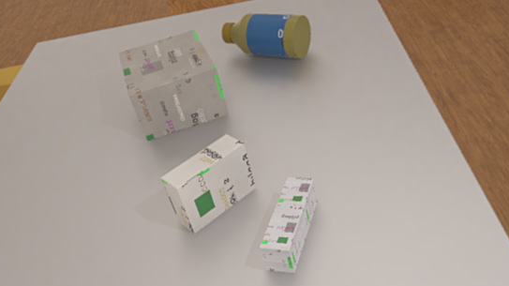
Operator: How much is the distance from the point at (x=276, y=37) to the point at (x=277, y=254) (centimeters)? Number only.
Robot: 38.2
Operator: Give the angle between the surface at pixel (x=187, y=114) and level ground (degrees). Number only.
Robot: 90
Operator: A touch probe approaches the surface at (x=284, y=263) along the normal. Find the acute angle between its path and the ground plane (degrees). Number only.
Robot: 0
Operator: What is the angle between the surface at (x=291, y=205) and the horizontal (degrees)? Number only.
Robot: 0
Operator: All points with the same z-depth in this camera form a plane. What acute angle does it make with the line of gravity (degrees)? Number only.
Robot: 35
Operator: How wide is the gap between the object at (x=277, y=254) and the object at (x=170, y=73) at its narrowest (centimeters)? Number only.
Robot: 19.3
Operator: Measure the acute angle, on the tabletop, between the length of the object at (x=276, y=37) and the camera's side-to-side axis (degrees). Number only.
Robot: 28
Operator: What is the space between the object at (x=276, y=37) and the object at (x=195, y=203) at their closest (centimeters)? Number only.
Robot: 24.0
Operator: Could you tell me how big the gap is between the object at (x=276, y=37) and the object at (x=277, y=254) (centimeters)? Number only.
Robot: 27.6
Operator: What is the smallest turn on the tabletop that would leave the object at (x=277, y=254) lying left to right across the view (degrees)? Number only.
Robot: 72
